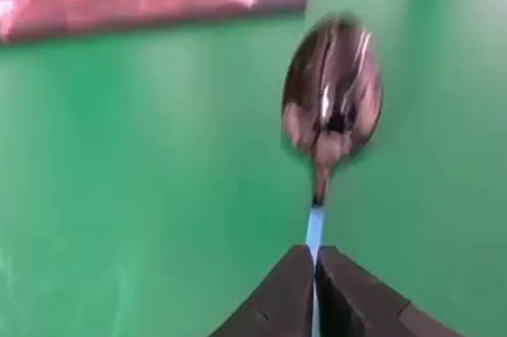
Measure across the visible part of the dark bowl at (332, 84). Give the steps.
Actual size ~ 3.7 cm
Edges: (282, 111), (379, 111)
Size in the image = 379 - 282 = 97 px
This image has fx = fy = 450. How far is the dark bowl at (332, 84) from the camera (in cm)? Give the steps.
Distance = focal length * actual size / size in the image = 450 * 3.7 / 97 = 17.2 cm
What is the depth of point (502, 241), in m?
0.168
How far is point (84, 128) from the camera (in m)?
0.201
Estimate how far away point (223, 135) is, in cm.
19.9
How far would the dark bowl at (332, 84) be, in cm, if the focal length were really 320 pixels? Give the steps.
Distance = focal length * actual size / size in the image = 320 * 3.7 / 97 = 12.2 cm
